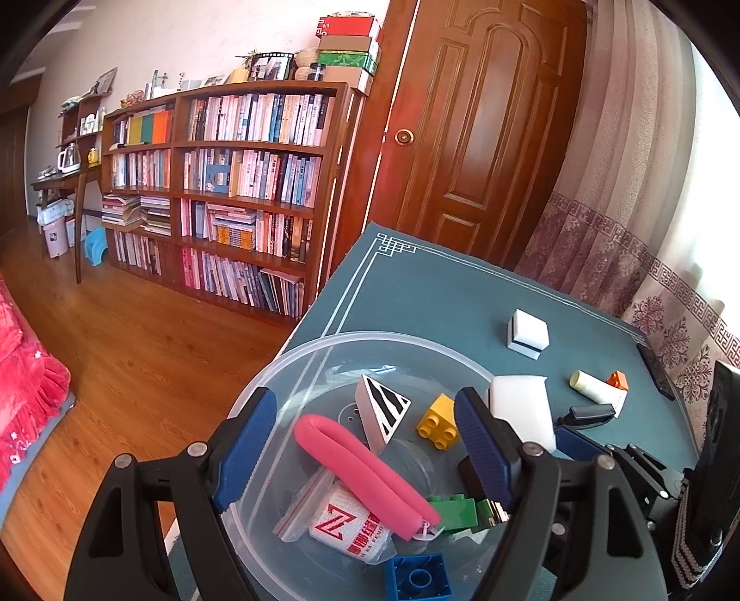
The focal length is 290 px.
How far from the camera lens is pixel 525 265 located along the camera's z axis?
0.90 m

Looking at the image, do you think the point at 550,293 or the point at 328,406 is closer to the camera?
the point at 328,406

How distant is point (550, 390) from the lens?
26.9cm

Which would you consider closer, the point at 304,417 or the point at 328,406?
the point at 304,417

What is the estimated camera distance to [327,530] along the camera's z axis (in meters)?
0.11

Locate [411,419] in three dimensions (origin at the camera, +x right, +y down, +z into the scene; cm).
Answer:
(3.7, 8.2, 21.3)

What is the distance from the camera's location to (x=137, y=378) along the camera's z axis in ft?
2.87

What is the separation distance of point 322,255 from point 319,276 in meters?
0.11

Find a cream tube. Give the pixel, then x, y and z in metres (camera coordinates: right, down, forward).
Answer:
[597, 389], at (0.287, 0.090, 0.255)

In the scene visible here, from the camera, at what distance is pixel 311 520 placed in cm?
11.7

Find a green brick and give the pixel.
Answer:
[456, 511]

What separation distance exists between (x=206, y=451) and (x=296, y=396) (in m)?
0.13

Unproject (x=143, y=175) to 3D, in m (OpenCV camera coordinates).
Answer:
(-1.239, -0.786, 1.074)

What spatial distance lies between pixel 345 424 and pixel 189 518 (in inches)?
6.31

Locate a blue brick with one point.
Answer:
(419, 578)

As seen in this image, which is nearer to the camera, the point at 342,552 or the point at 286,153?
the point at 342,552

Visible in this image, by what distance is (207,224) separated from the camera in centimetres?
117.5

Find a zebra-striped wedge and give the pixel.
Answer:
(384,409)

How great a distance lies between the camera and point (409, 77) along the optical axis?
0.80 meters

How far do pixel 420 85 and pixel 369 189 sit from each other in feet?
1.65

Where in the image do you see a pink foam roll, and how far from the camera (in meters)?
(361, 467), 0.135 meters

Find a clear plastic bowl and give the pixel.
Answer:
(296, 365)

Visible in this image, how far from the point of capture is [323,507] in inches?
4.66
